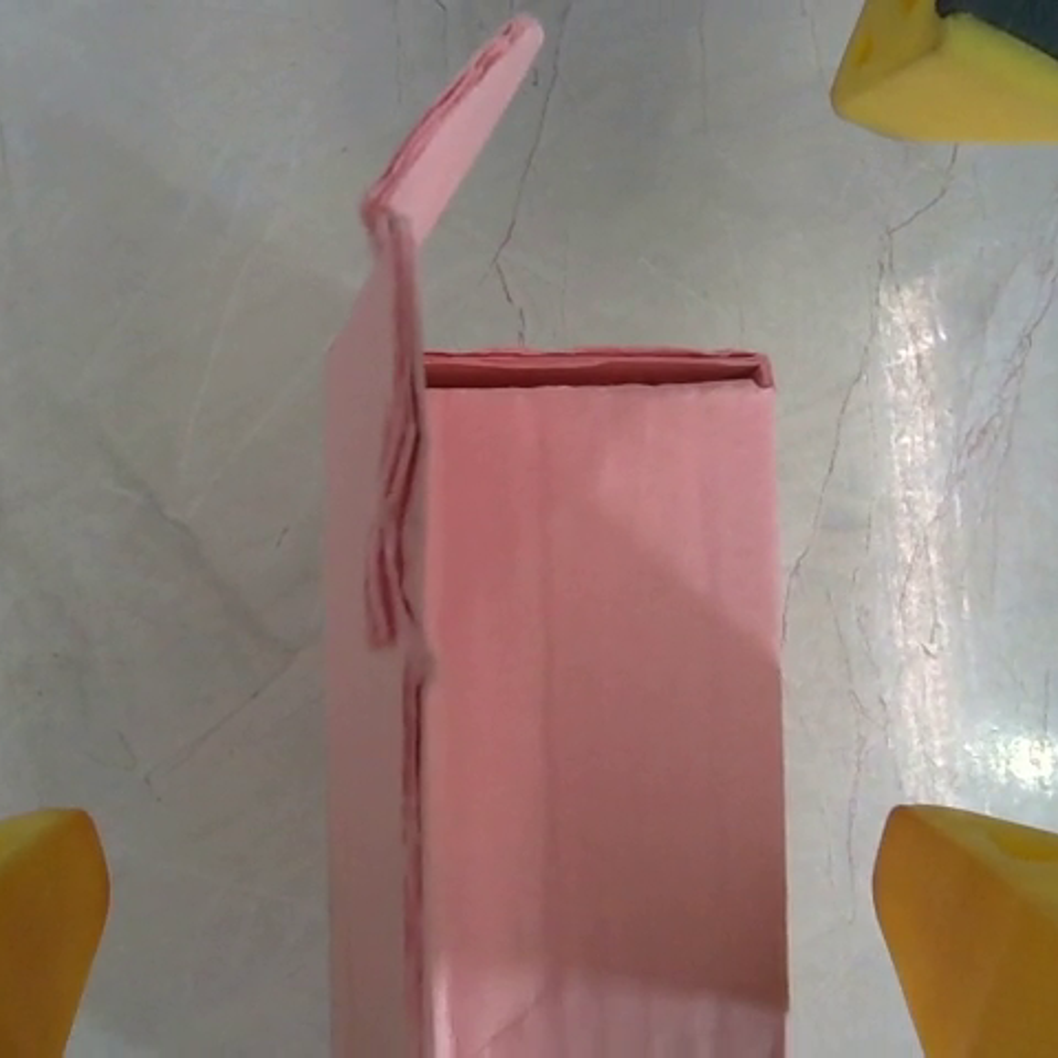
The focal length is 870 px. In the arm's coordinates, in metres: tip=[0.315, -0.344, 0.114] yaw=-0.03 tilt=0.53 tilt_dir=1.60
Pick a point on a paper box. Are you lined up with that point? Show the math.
Paper box: pixel (554, 710)
Going straight down, the gripper lands at: (488, 859)
Error right in the picture ≈ 0.007 m
Error up in the picture ≈ 0.017 m
Picture right, in the arm's axes = (cos(yaw), sin(yaw)) = (cos(-0.03), sin(-0.03)) = (1.000, -0.030)
Picture up, in the arm's axes = (-sin(yaw), cos(yaw)) = (0.030, 1.000)
Move = error right × picture right + error up × picture up = 0.007 × (1.000, -0.030) + 0.017 × (0.030, 1.000) = (0.008, 0.017) m
New position = tip + move = (0.315, -0.344) + (0.008, 0.017) = (0.323, -0.327) m
Length of the move = √(0.008² + 0.017²) = 0.019 m
Lined up (within 0.02 m)? 0.019 < 0.02, so yes
